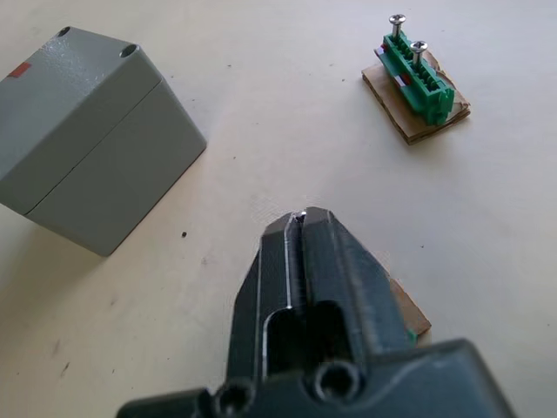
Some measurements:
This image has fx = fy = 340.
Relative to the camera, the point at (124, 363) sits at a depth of 12.4cm.
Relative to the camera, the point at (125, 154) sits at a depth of 13.5cm.
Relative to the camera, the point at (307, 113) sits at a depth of 15.9cm.
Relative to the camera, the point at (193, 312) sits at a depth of 12.7cm.
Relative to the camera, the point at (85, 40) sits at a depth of 14.1cm.
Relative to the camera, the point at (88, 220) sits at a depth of 13.6cm.
